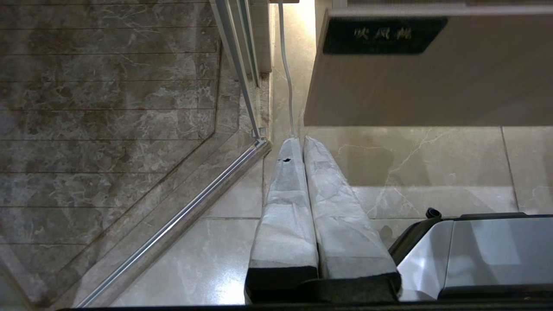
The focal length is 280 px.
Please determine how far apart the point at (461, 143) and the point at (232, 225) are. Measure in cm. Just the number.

55.7

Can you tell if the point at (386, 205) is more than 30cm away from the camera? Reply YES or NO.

YES.

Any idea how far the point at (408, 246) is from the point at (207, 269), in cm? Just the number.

38.9

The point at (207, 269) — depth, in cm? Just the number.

56.7

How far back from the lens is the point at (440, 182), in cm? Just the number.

61.4

